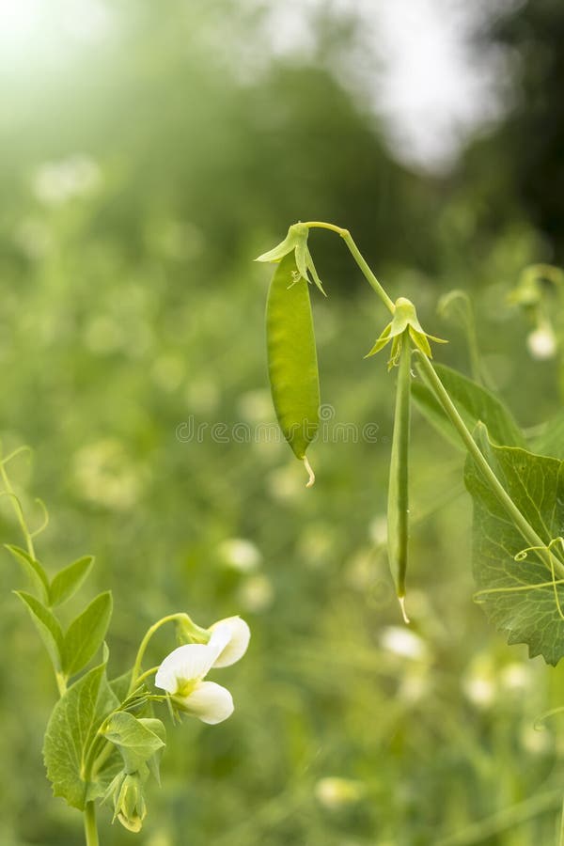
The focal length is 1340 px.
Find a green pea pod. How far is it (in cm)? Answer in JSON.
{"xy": [401, 477], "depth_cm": 29.6}
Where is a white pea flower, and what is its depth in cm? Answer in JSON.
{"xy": [197, 667], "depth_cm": 31.1}
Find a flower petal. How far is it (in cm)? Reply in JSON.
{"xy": [184, 665], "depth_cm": 30.8}
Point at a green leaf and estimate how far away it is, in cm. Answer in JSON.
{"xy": [75, 736], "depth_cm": 31.6}
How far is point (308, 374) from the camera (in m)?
0.328
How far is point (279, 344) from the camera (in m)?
0.329
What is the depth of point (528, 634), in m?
0.326
